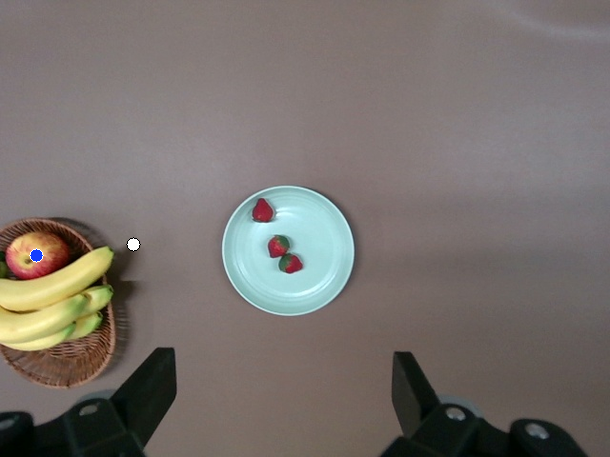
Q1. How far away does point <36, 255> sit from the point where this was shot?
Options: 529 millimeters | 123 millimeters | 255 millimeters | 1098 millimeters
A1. 529 millimeters

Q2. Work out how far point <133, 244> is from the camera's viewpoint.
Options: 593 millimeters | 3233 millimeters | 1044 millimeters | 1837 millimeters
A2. 593 millimeters

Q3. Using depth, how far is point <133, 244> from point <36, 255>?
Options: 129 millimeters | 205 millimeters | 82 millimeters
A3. 129 millimeters

